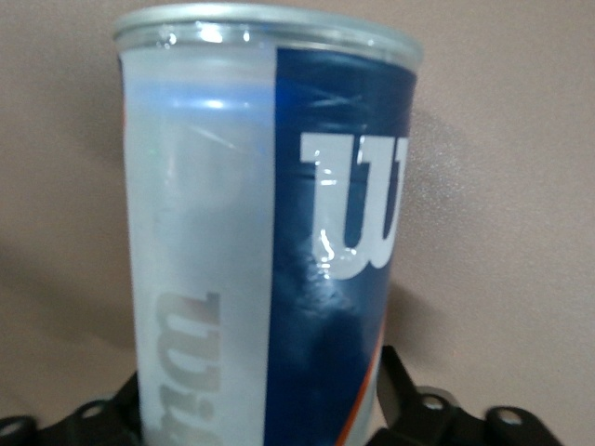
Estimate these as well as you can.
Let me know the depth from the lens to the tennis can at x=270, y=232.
Roughly 8.4 centimeters.
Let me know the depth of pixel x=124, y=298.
Roughly 15.1 centimeters.
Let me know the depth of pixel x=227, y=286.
Roughly 8.6 centimeters.
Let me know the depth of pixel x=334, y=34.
Roughly 7.7 centimeters.
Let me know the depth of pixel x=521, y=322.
Roughly 14.6 centimeters.
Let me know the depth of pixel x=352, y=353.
Roughly 10.0 centimeters.
